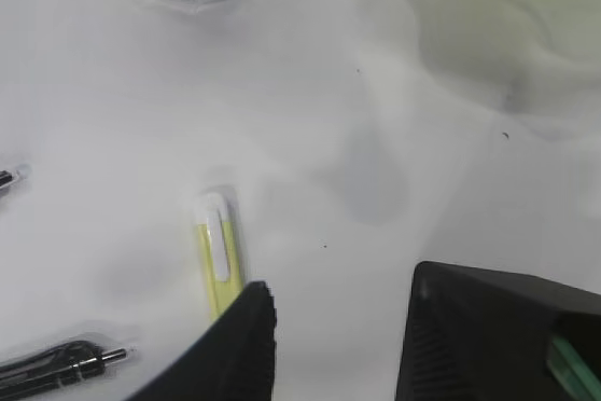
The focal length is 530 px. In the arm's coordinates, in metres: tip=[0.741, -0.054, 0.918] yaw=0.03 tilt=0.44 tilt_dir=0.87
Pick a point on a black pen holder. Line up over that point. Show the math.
Black pen holder: pixel (517, 368)
Going straight down, the gripper lands at: (253, 214)
Gap right in the image ≈ 0.013 m
Gap up in the image ≈ 0.002 m
Image right, in the arm's axes = (cos(yaw), sin(yaw)) = (cos(0.03), sin(0.03)) = (1.000, 0.030)
Image up, in the arm's axes = (-sin(yaw), cos(yaw)) = (-0.030, 1.000)
Move = gap right × image right + gap up × image up = 0.013 × (1.000, 0.030) + 0.002 × (-0.030, 1.000) = (0.013, 0.002) m
Target = tip + move = (0.741, -0.054) + (0.013, 0.002) = (0.754, -0.052) m
Distance to move = √(0.013² + 0.002²) = 0.013 m
Lined up to begin with (within 0.02 m)? 0.013 < 0.02, so yes
